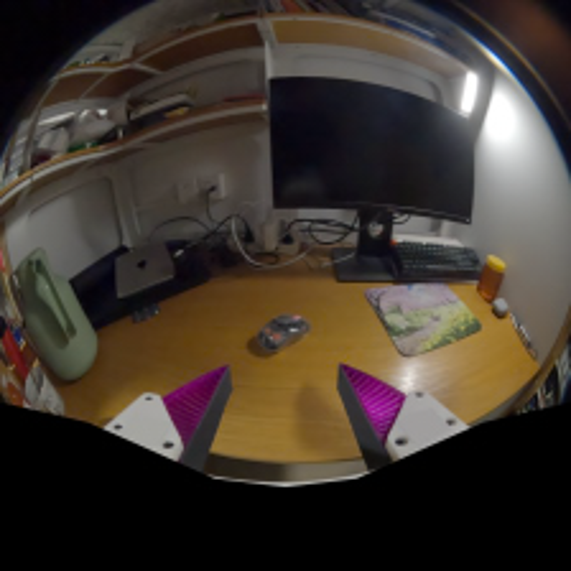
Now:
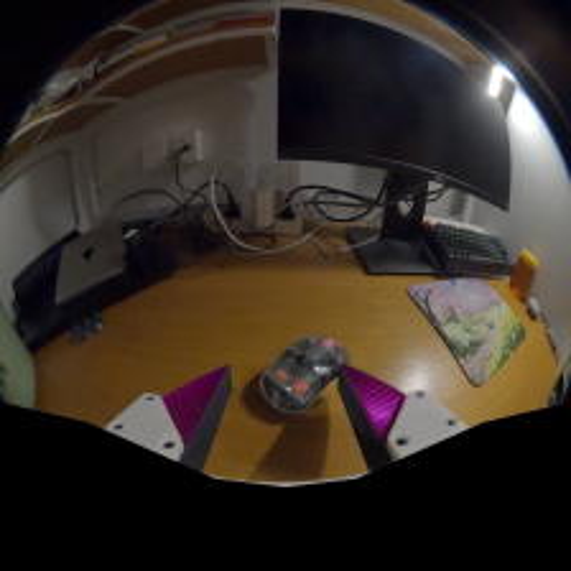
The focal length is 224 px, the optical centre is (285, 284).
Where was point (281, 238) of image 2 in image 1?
[283, 256]
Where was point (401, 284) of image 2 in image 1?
[362, 288]
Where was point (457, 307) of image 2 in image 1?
[405, 303]
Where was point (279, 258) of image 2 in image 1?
[279, 271]
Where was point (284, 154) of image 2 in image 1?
[277, 205]
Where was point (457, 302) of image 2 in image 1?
[407, 300]
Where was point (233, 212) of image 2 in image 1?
[249, 238]
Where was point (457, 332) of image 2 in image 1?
[397, 320]
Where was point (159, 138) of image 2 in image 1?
[190, 178]
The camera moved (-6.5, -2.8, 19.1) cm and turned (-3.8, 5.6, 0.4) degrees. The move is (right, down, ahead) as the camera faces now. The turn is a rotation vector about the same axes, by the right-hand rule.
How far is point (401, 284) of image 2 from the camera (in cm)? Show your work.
In image 1: (362, 288)
Lens distortion: too large to triangulate
Depth by eye ≈ 35.0 cm
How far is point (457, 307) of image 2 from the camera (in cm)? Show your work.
In image 1: (405, 303)
Lens distortion: too large to triangulate
Depth by eye ≈ 29.6 cm
